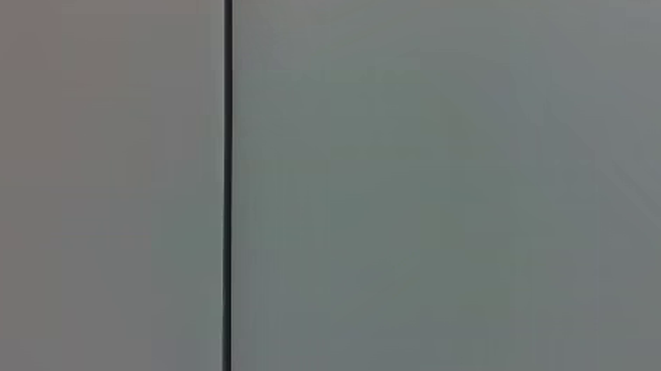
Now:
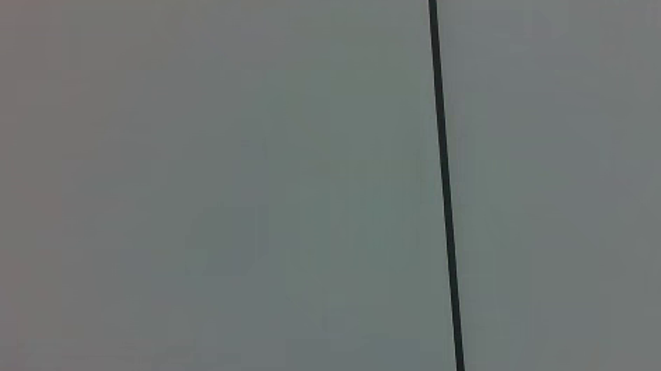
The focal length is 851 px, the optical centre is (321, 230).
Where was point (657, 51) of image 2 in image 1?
[453, 314]
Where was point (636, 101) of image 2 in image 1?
[430, 367]
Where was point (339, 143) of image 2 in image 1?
out of view
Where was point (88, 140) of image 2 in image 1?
out of view
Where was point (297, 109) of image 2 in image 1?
[49, 352]
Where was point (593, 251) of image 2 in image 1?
out of view
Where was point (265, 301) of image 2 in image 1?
out of view
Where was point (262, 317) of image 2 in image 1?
out of view
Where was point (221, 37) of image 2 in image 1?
out of view
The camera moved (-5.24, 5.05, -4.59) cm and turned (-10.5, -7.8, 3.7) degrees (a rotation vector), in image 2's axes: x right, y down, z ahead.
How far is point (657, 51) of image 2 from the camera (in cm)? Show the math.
Match in image 1: (453, 314)
Lens distortion: small
Corrected for the turn = (453, 314) rotated by (10.5, 7.8, -3.7) degrees = (575, 145)
Shift in y = 145 - 51 = 94 px
Pixels from centre = 145 - 230 = -85 px
Depth = (focal length · move down - pixels from centre · move ahead) / shift = (851 · 5.05 - (-85) · (-4.59)) / 94 = (4297.55 - 390.15) / 94 = 3907.4 / 94 = 41.6 cm
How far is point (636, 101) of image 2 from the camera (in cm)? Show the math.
Match in image 1: (430, 367)
Lens distortion: small
Corrected for the turn = (430, 367) rotated by (10.5, 7.8, -3.7) degrees = (553, 200)
Shift in y = 200 - 101 = 99 px
Pixels from centre = 200 - 230 = -30 px
Depth = (focal length · move down - pixels from centre · move ahead) / shift = (851 · 5.05 - (-30) · (-4.59)) / 99 = (4297.55 - 137.7) / 99 = 4159.85 / 99 = 42.0 cm
